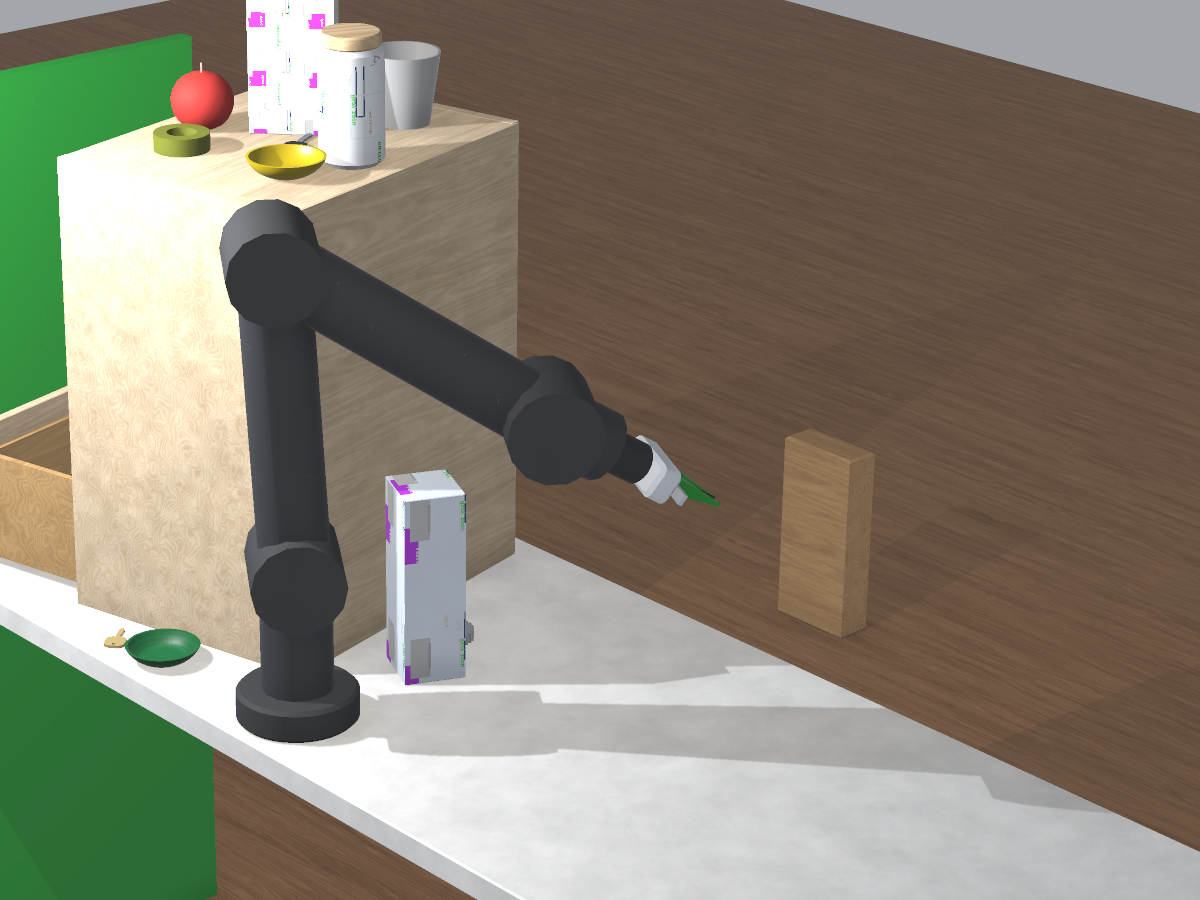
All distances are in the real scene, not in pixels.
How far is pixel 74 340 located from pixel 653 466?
66.1 cm

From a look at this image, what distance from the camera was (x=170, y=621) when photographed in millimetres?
3545

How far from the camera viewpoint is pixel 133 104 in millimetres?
4020

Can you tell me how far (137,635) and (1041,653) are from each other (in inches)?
83.80

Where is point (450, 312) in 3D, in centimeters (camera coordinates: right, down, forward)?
(-16.1, -14.8, 354.2)

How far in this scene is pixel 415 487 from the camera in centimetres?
340.1

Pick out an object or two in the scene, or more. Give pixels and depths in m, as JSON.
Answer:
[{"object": "key", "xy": [116, 640], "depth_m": 3.527}, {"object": "jar", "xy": [351, 95], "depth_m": 3.367}]

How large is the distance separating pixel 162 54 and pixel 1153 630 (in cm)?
209.9

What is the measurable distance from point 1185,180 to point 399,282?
445.5cm

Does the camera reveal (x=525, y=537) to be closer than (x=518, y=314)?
Yes

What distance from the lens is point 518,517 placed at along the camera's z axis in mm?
5726

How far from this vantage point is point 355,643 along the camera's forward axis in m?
3.533

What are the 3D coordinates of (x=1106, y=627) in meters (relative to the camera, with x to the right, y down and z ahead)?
(0.824, 0.289, 5.355)

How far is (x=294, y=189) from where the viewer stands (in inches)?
131.48

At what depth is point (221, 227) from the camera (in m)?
3.325

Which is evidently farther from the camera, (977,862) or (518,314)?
(518,314)

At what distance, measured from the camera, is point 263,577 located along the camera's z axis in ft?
10.679

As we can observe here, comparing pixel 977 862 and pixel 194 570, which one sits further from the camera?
pixel 194 570
